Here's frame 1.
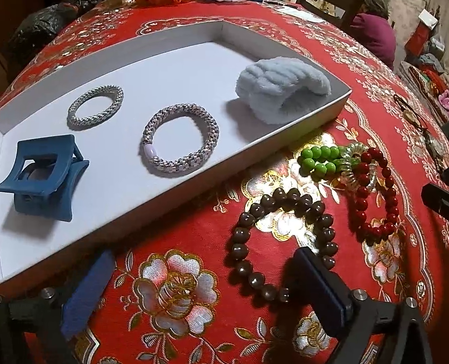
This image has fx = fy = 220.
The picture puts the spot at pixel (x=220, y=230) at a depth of 12 cm.
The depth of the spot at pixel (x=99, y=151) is 14 cm.
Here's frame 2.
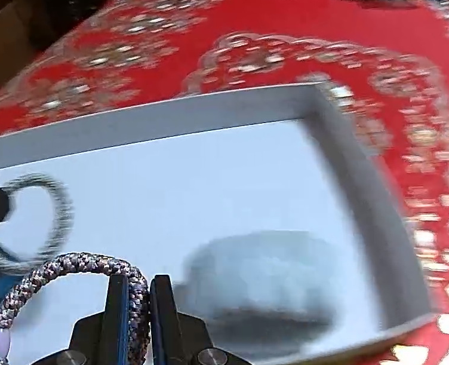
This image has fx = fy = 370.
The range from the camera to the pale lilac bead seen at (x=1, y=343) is 11 cm.
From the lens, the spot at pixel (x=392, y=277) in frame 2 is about 20 cm away.
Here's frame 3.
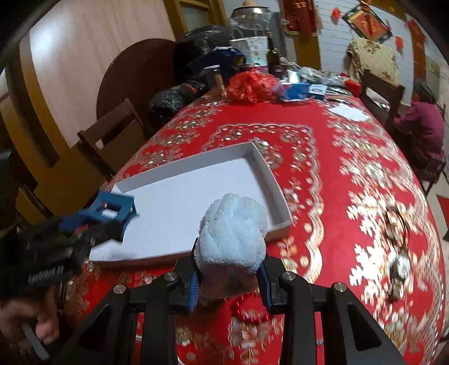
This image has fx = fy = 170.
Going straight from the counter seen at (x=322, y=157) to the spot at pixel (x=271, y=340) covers 34 cm.
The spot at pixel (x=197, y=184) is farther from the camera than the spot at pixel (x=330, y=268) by 16 cm.
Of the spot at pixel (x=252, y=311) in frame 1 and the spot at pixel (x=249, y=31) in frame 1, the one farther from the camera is the spot at pixel (x=249, y=31) in frame 1.
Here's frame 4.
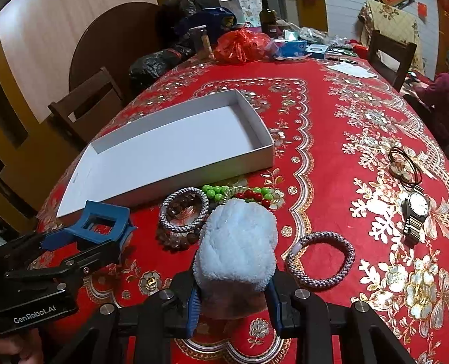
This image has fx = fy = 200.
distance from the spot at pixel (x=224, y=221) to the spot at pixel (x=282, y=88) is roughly 42 cm
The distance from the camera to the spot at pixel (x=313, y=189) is 21 cm.
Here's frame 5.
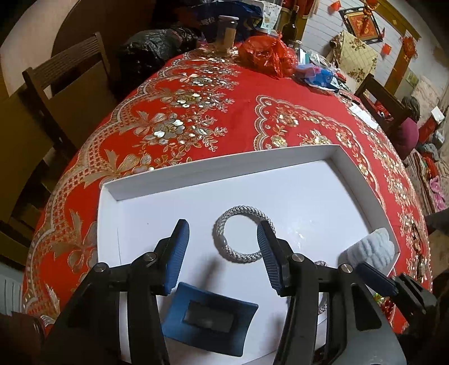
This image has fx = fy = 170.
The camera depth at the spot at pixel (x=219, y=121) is 28 cm.
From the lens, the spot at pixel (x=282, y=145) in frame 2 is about 30 cm away.
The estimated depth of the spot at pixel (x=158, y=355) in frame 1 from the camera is 8 cm.
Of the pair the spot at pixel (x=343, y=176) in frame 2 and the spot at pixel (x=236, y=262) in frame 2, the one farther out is the spot at pixel (x=343, y=176) in frame 2.
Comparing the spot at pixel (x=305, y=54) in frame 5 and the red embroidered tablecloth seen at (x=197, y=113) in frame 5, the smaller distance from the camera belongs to the red embroidered tablecloth seen at (x=197, y=113) in frame 5.
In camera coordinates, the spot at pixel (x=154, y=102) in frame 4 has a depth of 52 cm.
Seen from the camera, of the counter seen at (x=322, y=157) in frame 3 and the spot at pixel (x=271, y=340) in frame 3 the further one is the counter seen at (x=322, y=157) in frame 3.
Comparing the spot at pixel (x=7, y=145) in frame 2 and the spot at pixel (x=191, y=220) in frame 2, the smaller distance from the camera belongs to the spot at pixel (x=191, y=220) in frame 2.
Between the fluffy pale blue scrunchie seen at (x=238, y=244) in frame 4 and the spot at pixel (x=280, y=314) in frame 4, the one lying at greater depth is the fluffy pale blue scrunchie seen at (x=238, y=244) in frame 4.
